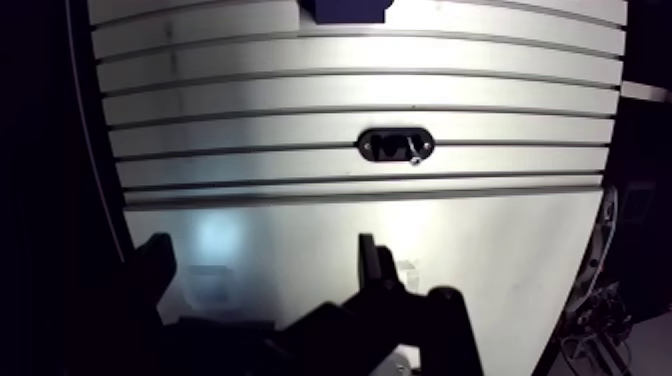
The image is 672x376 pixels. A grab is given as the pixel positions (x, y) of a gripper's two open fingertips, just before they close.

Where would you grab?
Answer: [[371, 124], [395, 176]]

